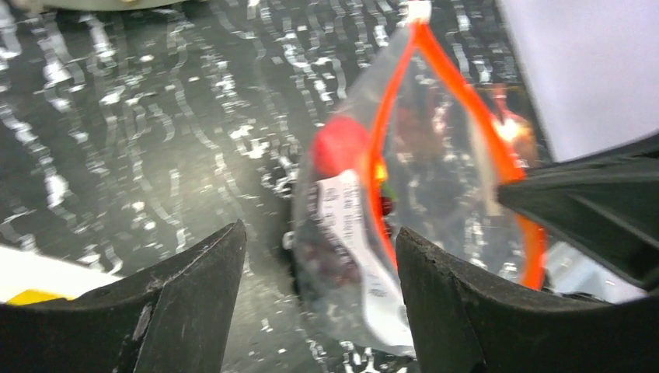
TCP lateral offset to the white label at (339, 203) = right 0.5 inches
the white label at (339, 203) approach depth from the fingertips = 2.3 inches
